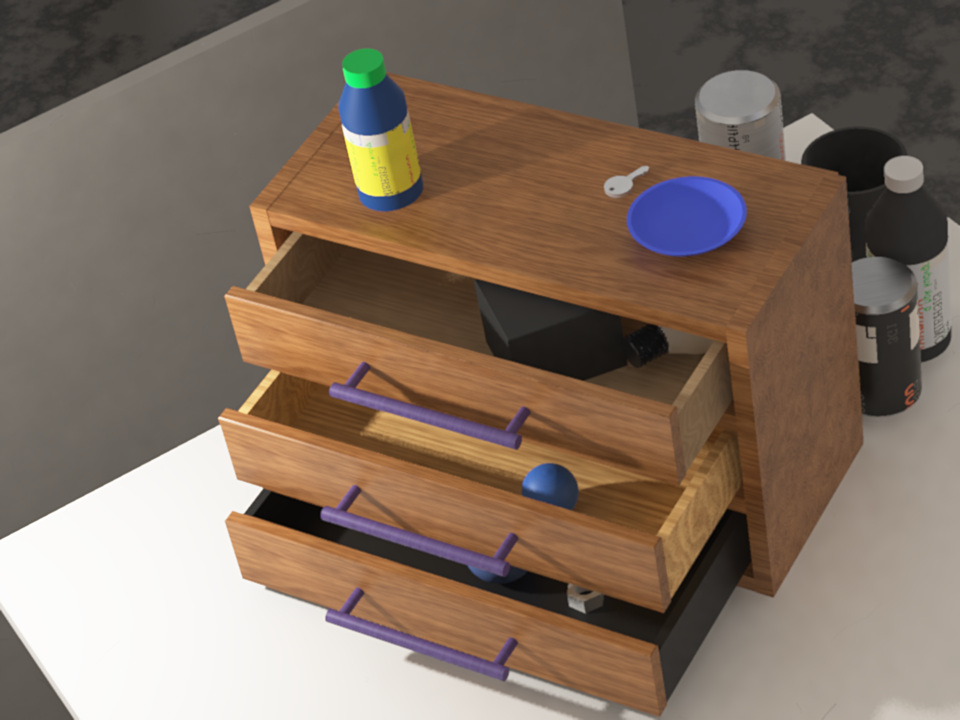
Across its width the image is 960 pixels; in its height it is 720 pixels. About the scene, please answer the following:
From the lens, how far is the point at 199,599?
6.834 feet

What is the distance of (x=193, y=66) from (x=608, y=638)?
82.1 cm

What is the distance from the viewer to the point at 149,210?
2509mm

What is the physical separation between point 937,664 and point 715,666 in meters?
0.16

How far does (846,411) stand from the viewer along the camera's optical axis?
204.2 centimetres

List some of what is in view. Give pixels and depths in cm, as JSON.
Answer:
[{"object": "bottle", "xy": [378, 134], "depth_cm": 191.1}, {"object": "can", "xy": [887, 335], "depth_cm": 205.1}]

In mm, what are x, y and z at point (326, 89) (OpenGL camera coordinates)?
(-149, 263, -2545)

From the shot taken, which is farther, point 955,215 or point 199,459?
point 955,215

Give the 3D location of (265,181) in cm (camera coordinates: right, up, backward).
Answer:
(-21.0, 17.5, -256.6)

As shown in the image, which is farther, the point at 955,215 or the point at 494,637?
the point at 955,215

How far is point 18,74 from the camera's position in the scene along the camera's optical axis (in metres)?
3.85

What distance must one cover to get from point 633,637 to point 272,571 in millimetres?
290

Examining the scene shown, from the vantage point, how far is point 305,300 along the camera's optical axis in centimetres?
203.0

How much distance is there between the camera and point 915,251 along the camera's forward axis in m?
2.07

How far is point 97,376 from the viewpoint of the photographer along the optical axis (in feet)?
8.49

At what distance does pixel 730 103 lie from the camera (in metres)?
2.26

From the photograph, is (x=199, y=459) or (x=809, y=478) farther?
(x=199, y=459)

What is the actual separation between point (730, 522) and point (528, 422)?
195mm
